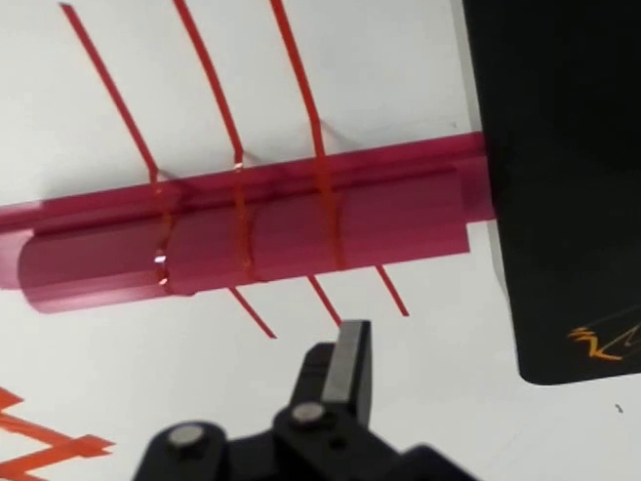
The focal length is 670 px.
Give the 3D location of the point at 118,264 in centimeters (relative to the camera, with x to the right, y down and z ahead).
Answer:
(-6.6, 0.8, 23.6)

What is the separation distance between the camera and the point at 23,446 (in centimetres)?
41.1

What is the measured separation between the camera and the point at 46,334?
12.30 inches

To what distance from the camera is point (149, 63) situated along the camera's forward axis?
19.7cm

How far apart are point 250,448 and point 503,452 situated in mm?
341

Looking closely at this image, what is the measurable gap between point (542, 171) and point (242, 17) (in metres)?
0.106

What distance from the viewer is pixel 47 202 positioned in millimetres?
243

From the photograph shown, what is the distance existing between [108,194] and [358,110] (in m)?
0.091

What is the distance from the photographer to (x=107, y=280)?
237 mm

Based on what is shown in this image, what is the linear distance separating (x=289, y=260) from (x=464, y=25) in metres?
0.092

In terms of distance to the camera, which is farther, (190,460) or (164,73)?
(164,73)

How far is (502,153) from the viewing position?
0.694 ft

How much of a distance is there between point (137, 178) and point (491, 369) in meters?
0.197

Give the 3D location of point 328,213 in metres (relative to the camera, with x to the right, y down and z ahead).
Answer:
(0.003, -0.009, 0.218)

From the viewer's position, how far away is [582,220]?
9.29 inches

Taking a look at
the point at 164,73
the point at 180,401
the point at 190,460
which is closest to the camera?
the point at 190,460

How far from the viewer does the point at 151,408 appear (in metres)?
0.370

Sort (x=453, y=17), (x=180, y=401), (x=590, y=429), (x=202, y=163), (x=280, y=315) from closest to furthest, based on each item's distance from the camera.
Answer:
(x=453, y=17) < (x=202, y=163) < (x=280, y=315) < (x=180, y=401) < (x=590, y=429)

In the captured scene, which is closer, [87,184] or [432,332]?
[87,184]

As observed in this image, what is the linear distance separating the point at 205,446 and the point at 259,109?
122 mm

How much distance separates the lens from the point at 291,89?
0.658 feet

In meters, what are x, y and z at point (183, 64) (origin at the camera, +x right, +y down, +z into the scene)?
(-0.037, -0.049, 0.196)

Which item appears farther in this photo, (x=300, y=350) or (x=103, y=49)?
(x=300, y=350)
